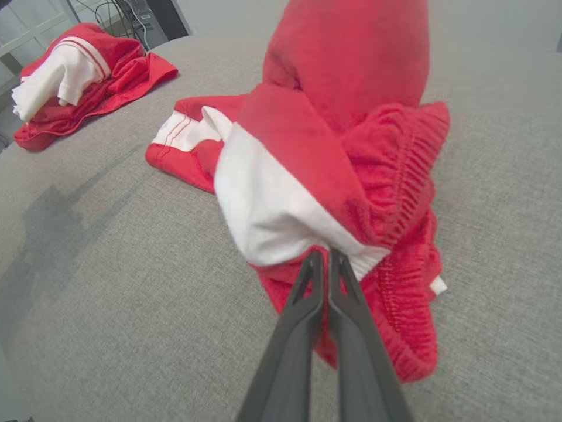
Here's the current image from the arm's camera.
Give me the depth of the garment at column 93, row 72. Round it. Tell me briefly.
Close to 34 centimetres.
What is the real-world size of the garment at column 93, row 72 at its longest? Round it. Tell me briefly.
Roughly 17 centimetres.
